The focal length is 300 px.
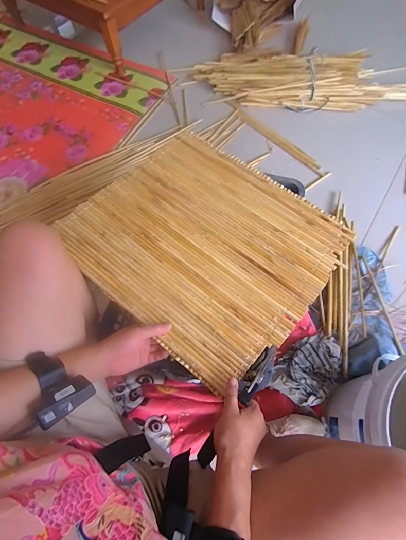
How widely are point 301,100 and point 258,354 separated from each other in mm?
1167

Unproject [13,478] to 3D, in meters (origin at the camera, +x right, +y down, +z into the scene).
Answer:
(-0.171, 0.190, 0.262)

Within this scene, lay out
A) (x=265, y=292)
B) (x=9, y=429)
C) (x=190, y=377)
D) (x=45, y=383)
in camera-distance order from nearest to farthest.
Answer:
(x=9, y=429), (x=45, y=383), (x=265, y=292), (x=190, y=377)

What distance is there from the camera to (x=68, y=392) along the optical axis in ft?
1.24

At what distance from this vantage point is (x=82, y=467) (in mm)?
308

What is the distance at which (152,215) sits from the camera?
0.64 meters

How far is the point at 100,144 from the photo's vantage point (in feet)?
4.00

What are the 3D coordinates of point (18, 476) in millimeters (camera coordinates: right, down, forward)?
(-169, 191, 267)

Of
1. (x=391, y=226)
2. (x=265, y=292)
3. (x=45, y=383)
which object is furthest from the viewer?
(x=391, y=226)

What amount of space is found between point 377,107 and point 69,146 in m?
1.24

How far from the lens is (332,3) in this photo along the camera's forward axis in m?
1.91

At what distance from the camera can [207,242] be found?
0.61 m

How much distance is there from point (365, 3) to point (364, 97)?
1216 mm

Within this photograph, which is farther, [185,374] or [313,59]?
[313,59]

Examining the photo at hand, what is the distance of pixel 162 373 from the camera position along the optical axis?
788 mm

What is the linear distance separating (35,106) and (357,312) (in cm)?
150.0

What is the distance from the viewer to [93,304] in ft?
1.98

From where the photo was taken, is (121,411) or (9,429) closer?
(9,429)

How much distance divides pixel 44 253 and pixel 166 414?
1.714 feet

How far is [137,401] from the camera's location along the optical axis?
0.74 metres

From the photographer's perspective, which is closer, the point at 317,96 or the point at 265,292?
the point at 265,292

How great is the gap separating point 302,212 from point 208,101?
0.91 meters

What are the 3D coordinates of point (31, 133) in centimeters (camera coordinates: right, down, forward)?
(-67.4, -53.1, 124.2)
